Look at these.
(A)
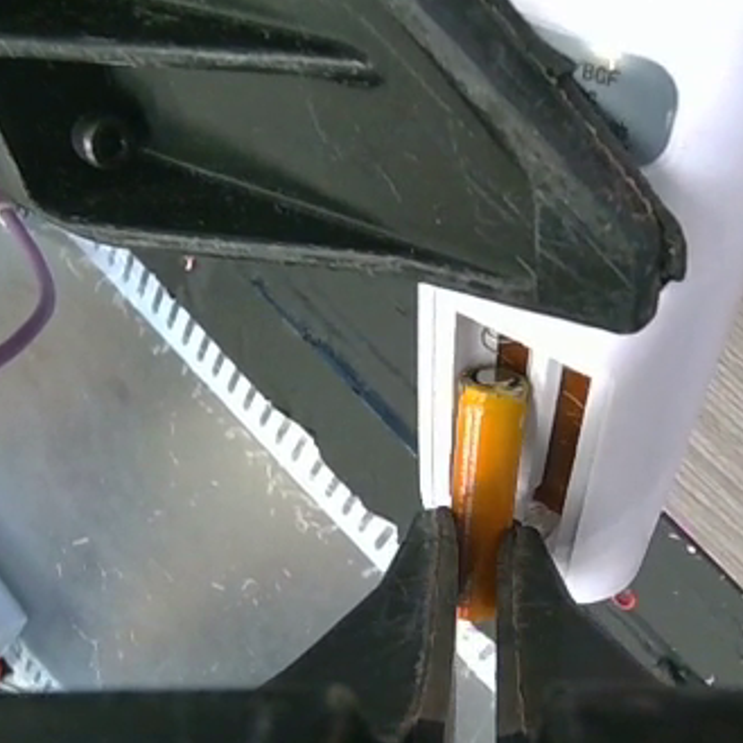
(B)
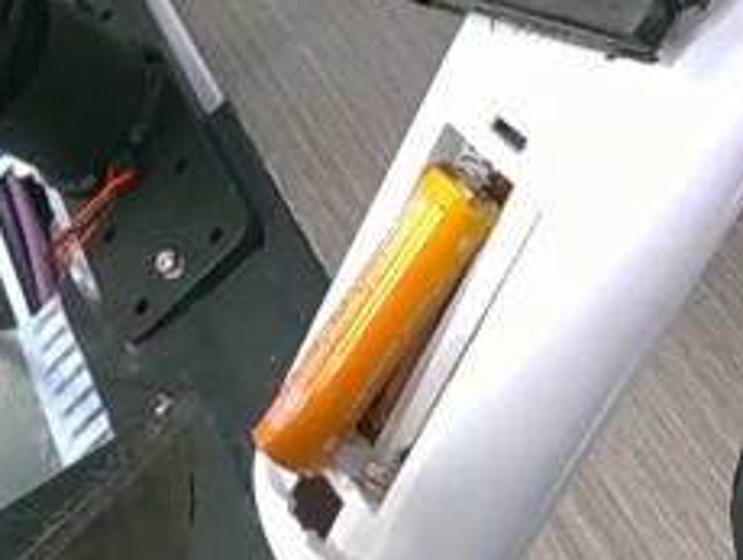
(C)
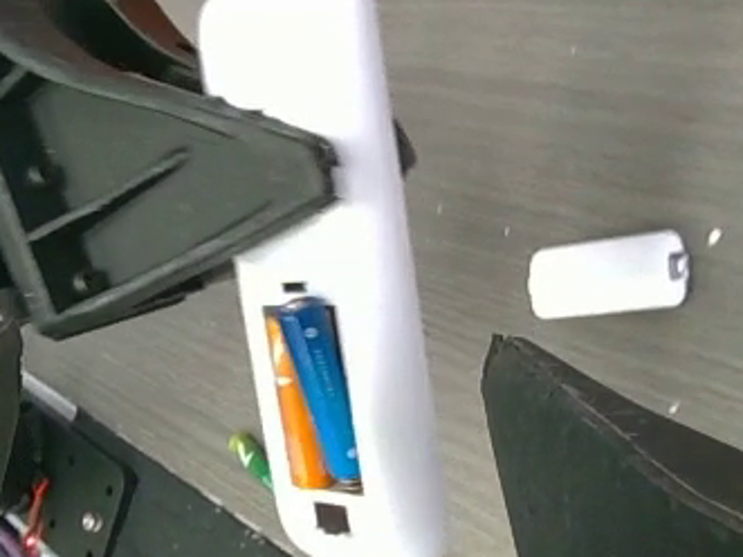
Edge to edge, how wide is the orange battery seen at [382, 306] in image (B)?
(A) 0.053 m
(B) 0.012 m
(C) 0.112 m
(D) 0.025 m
(B)
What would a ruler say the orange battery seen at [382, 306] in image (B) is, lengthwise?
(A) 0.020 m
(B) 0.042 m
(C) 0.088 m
(B)
